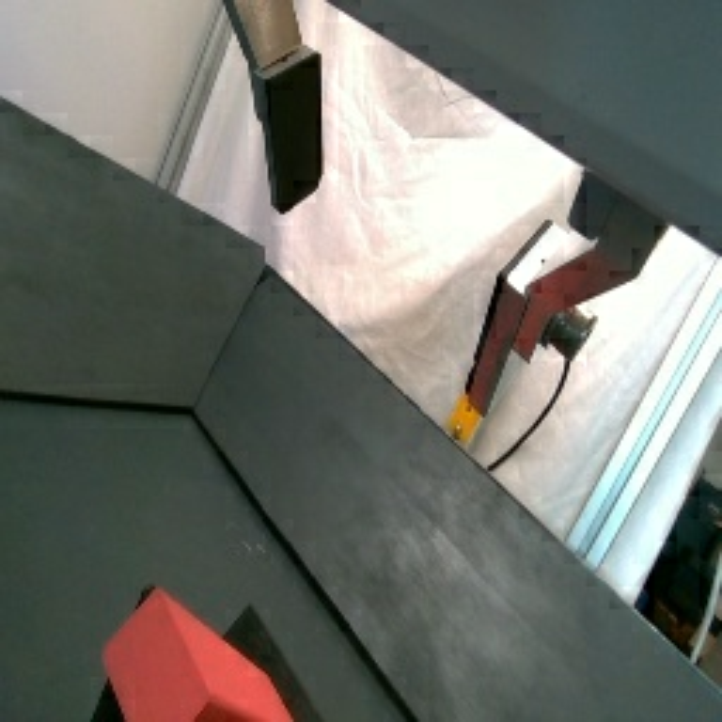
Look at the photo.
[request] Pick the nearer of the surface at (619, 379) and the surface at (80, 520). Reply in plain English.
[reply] Looking at the surface at (619, 379) and the surface at (80, 520), the camera sits closer to the surface at (80, 520).
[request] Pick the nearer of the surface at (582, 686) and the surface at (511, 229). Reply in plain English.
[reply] Looking at the surface at (582, 686) and the surface at (511, 229), the camera sits closer to the surface at (582, 686).
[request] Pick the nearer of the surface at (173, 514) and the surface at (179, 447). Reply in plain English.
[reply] Looking at the surface at (173, 514) and the surface at (179, 447), the camera sits closer to the surface at (173, 514).
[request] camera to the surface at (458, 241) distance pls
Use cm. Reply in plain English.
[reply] The camera depth at the surface at (458, 241) is 62.5 centimetres.
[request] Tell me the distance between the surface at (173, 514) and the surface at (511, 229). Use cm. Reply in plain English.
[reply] In the real scene, the surface at (173, 514) and the surface at (511, 229) are separated by 48.5 centimetres, point to point.
